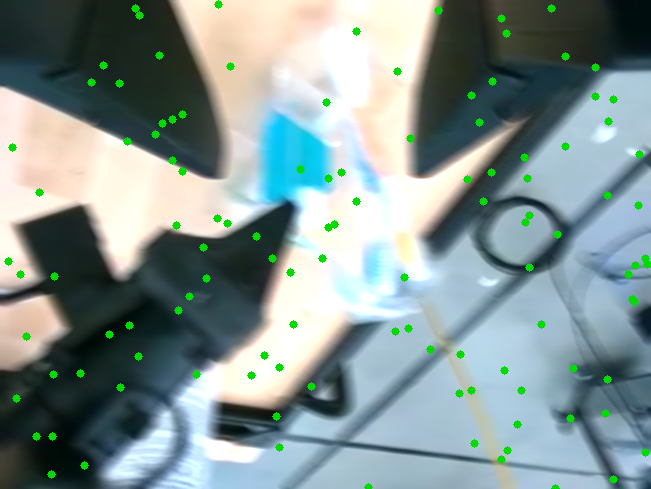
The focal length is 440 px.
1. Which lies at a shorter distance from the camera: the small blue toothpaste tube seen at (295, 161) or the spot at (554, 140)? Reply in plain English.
The small blue toothpaste tube seen at (295, 161) is the nearer one.
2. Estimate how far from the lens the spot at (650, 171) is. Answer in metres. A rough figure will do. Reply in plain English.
1.5 m.
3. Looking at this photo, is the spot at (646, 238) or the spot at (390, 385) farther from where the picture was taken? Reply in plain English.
The more distant is the spot at (390, 385).
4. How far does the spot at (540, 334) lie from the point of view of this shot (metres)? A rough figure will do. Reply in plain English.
Roughly 2.1 m from the viewpoint.
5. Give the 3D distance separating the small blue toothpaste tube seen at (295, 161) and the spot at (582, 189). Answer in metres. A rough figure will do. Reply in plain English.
1.5 m or so.
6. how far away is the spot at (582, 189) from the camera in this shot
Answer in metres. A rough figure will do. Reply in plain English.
Somewhere near 1.5 m.
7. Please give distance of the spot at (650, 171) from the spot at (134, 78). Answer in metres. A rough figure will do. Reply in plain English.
roughly 1.9 m
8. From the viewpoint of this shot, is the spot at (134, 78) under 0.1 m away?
yes
